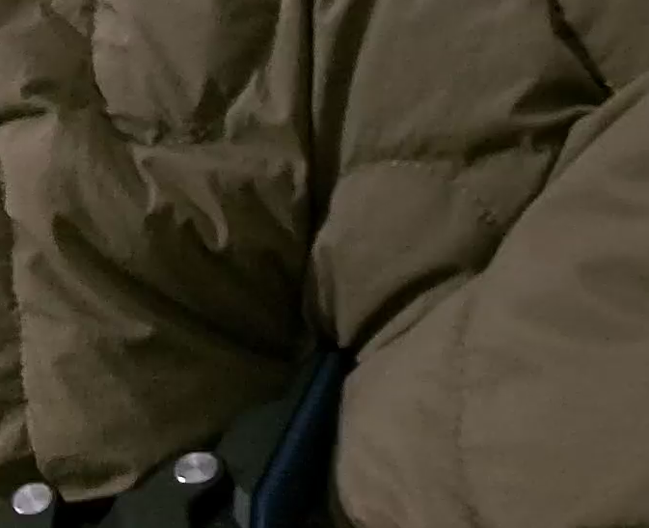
Is the spot at x=360, y=384 at a shallower depth than the spot at x=484, y=397?
(1) Yes (2) No
(2) No
What's the depth to the spot at x=481, y=252?
(1) 0.154 m (2) 0.249 m (3) 0.401 m (4) 0.096 m
(4) 0.096 m
Depth to the spot at x=513, y=181, please.
(1) 0.044 m (2) 0.095 m
(2) 0.095 m
Estimate the distance between the camera and the spot at x=464, y=76.
(1) 0.096 m (2) 0.044 m
(1) 0.096 m
From the viewpoint of this shot, is the spot at x=191, y=440 under 0.3 m away?
(1) No (2) Yes
(2) Yes
Now find how far the spot at x=481, y=252 is from the spot at x=504, y=156.
0.017 m
Would the spot at x=504, y=156 be more than 0.04 m from the camera in this shot?
(1) Yes (2) No
(1) Yes
